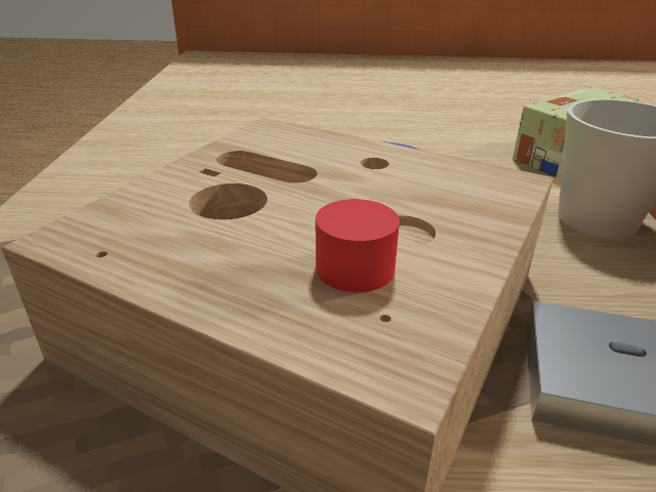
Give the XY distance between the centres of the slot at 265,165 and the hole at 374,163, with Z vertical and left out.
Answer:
7 cm
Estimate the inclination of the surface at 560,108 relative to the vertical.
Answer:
90°
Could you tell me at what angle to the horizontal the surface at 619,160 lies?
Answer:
81°
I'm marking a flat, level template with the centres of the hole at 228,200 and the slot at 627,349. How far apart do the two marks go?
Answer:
21 cm
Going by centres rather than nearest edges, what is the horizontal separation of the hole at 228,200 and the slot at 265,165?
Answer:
5 cm
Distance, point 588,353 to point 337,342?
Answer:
14 cm
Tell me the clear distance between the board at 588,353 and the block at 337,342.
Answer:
1 cm
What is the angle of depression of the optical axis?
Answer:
33°
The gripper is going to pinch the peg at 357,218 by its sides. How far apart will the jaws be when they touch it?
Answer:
3 cm
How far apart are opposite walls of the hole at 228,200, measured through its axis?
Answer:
4 cm
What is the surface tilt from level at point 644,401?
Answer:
0°
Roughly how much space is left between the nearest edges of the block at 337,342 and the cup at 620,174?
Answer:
7 cm
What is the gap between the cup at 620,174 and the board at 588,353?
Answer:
11 cm
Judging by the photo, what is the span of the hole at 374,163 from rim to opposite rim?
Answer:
2 cm
